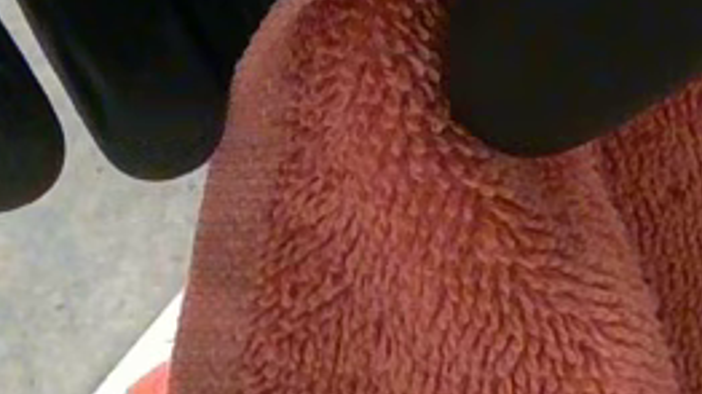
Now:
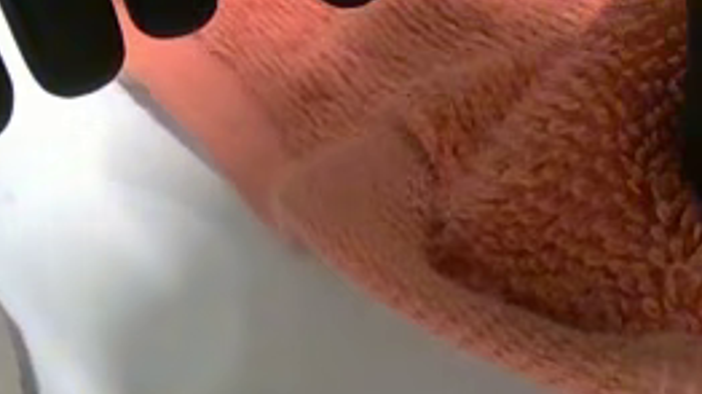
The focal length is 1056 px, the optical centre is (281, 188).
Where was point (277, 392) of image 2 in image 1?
out of view
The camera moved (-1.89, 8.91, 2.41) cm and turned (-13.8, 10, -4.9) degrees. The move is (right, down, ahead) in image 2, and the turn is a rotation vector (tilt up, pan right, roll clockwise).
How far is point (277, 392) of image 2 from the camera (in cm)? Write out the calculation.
Match in image 1: out of view, so can't triangulate
Estimated depth: about 15.3 cm
